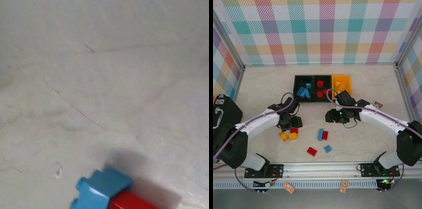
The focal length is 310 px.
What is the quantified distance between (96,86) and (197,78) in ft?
0.215

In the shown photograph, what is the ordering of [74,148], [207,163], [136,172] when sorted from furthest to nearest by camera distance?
[74,148]
[136,172]
[207,163]

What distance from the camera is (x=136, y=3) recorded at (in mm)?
188

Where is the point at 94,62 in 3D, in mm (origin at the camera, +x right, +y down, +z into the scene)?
(-6, -27, 205)

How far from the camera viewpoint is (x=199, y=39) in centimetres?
17.1

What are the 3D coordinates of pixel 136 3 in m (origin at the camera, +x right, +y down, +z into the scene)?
(0.019, -0.058, 0.188)

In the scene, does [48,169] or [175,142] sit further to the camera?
[48,169]

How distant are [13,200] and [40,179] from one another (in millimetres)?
40

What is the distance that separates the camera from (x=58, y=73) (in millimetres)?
221

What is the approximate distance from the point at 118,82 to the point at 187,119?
1.92 inches

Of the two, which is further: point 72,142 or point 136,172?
point 72,142

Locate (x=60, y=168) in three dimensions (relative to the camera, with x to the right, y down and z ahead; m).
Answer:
(-0.033, 0.048, 0.229)

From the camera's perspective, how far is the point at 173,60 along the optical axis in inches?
7.04

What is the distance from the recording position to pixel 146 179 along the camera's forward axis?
194mm

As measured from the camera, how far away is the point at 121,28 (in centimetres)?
19.4

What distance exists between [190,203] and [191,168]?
22mm

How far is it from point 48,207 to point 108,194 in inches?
3.34

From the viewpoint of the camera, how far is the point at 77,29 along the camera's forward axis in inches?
8.26

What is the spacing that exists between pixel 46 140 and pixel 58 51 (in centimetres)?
6.4

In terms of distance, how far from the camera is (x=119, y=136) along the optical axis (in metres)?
0.201

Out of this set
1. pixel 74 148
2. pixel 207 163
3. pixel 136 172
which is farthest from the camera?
pixel 74 148

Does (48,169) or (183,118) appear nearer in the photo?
(183,118)

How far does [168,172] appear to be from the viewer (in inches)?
7.31
